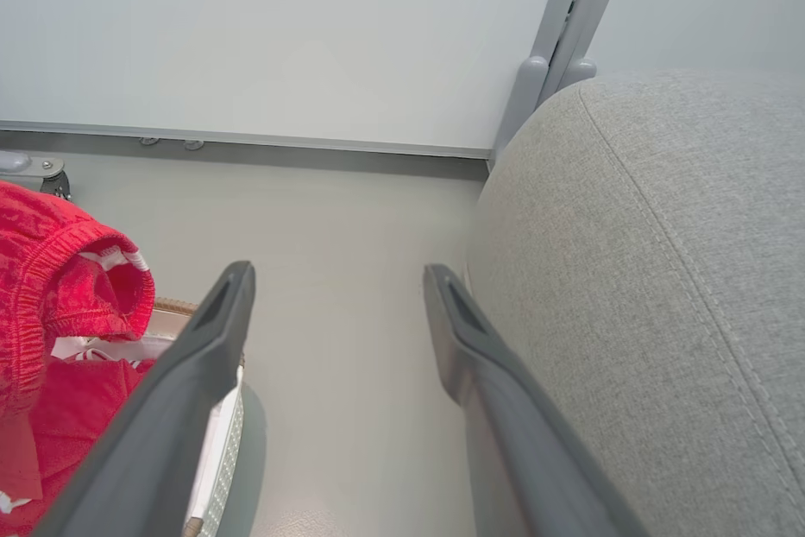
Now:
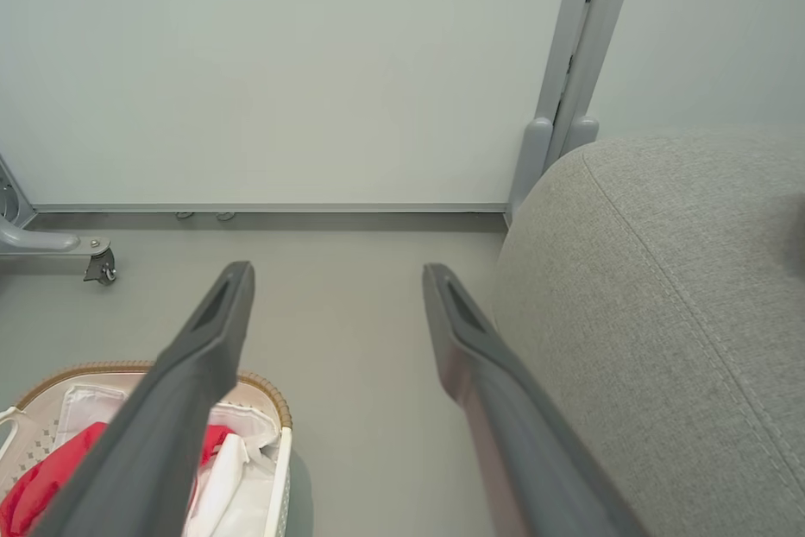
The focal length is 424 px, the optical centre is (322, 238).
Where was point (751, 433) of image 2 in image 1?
[735, 395]
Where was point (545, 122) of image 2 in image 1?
[540, 61]
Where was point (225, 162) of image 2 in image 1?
[193, 84]
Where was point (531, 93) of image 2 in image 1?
[527, 33]
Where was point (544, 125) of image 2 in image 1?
[538, 65]
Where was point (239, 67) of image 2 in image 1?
out of view
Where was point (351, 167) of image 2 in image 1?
[330, 98]
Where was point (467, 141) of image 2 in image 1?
[456, 77]
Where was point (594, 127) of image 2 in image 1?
[591, 70]
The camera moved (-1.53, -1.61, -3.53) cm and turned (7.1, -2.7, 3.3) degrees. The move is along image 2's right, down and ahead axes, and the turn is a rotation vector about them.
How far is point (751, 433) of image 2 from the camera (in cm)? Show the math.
Match in image 1: (735, 395)
Lens distortion: too large to triangulate
Depth ≈ 19.1 cm
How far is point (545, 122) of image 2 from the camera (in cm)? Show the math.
Match in image 1: (540, 61)
Lens distortion: small
Corrected for the turn = (540, 61) rotated by (-7.1, 2.7, -3.3) degrees = (546, 104)
Shift in y = 104 - 122 = -18 px
Pixels from centre = 104 - 238 = -134 px
Depth = (focal length * move down - pixels from centre * move ahead) / shift = (424 * (-1.61) - (-134) * (-3.53)) / (-18) = (-682.64 - 473.02) / (-18) = -1155.66 / (-18) = 64.2 cm
